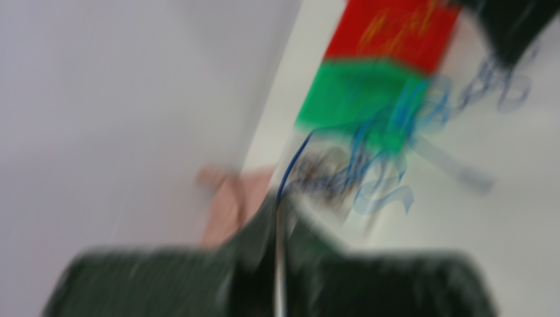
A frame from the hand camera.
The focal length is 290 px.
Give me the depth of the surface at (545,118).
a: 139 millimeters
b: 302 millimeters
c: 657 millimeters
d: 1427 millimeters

b

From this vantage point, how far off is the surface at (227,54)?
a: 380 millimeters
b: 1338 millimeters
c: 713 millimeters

c

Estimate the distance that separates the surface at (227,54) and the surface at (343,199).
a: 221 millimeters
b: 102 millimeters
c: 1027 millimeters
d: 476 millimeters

d

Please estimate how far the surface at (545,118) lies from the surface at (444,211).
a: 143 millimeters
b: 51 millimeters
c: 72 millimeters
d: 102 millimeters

a

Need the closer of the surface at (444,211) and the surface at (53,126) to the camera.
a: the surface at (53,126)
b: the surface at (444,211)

b

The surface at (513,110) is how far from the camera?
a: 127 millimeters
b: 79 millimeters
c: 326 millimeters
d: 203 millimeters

c

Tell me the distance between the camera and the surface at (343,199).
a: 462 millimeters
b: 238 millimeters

a

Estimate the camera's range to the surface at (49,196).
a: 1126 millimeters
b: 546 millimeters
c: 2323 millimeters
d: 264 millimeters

b

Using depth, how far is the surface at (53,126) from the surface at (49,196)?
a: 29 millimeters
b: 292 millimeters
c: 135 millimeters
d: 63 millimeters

c

